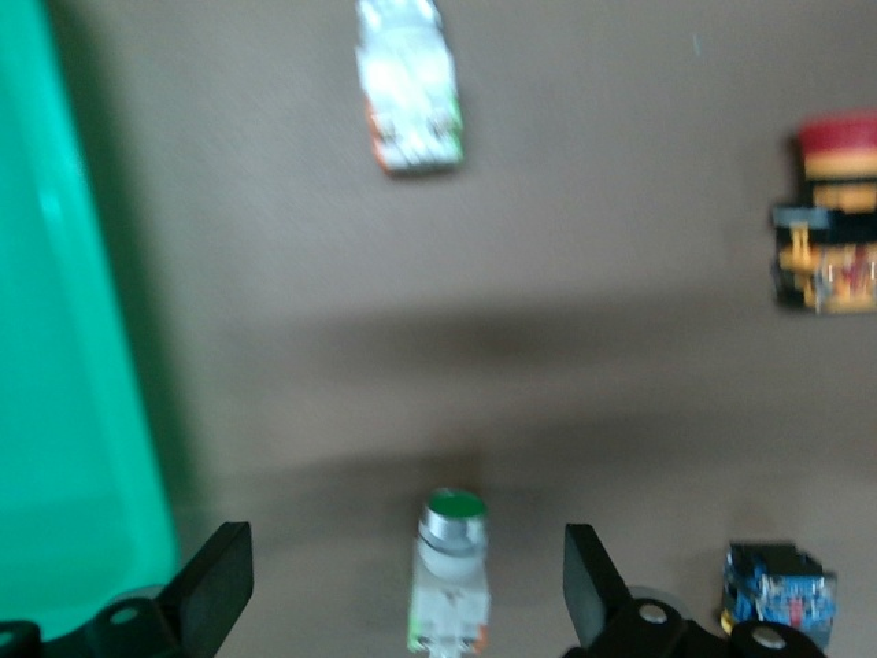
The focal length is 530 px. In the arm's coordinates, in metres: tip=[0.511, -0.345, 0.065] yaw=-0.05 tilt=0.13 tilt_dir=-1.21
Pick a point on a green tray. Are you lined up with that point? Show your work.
Green tray: at (55, 344)
Spot straight below the gripper: (410, 439)
Offset right in the image: about -0.147 m
Offset up in the image: about 0.049 m
Image right, in the arm's axes = (cos(yaw), sin(yaw)) = (cos(-0.05), sin(-0.05)) = (0.999, -0.050)
Image up, in the arm's axes = (-sin(yaw), cos(yaw)) = (0.050, 0.999)
Move = offset right * image right + offset up * image up = -0.147 * (0.999, -0.050) + 0.049 * (0.050, 0.999) = (-0.144, 0.056) m
New position = tip + move = (0.511, -0.345) + (-0.144, 0.056) = (0.367, -0.289) m
Distance to move = sqrt((-0.144)^2 + 0.056^2) = 0.155 m
Lined up (within 0.02 m)? 0.155 >= 0.02, so no
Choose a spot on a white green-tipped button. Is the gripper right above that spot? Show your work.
White green-tipped button: at (450, 570)
Spot straight below the gripper: (410, 439)
Offset right in the image: about 0.014 m
Offset up in the image: about -0.046 m
Image right, in the arm's axes = (cos(yaw), sin(yaw)) = (cos(-0.05), sin(-0.05)) = (0.999, -0.050)
Image up, in the arm's axes = (-sin(yaw), cos(yaw)) = (0.050, 0.999)
Move = offset right * image right + offset up * image up = 0.014 * (0.999, -0.050) + (-0.046) * (0.050, 0.999) = (0.012, -0.047) m
New position = tip + move = (0.511, -0.345) + (0.012, -0.047) = (0.523, -0.392) m
Distance to move = sqrt(0.012^2 + (-0.047)^2) = 0.049 m
Lined up (within 0.02 m)? 0.049 >= 0.02, so no
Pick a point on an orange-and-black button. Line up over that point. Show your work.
Orange-and-black button: at (829, 218)
Spot straight below the gripper: (410, 439)
Offset right in the image: about 0.167 m
Offset up in the image: about 0.093 m
Image right, in the arm's axes = (cos(yaw), sin(yaw)) = (cos(-0.05), sin(-0.05)) = (0.999, -0.050)
Image up, in the arm's axes = (-sin(yaw), cos(yaw)) = (0.050, 0.999)
Move = offset right * image right + offset up * image up = 0.167 * (0.999, -0.050) + 0.093 * (0.050, 0.999) = (0.171, 0.085) m
New position = tip + move = (0.511, -0.345) + (0.171, 0.085) = (0.682, -0.260) m
Distance to move = sqrt(0.171^2 + 0.085^2) = 0.191 m
Lined up before moving (within 0.02 m)? 0.191 >= 0.02, so no
